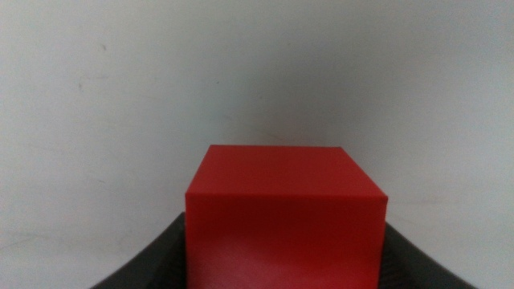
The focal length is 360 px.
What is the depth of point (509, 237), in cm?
16.5
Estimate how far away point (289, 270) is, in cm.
9.4
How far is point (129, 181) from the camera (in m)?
0.163
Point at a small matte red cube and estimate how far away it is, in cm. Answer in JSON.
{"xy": [283, 217], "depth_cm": 9.1}
